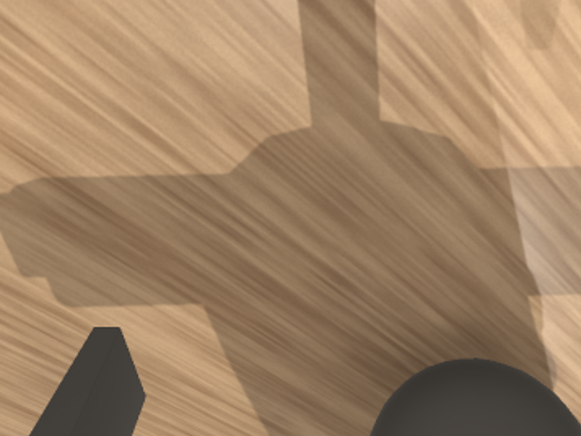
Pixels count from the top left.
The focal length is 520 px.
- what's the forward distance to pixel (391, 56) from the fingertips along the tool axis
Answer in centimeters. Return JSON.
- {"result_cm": 5.7}
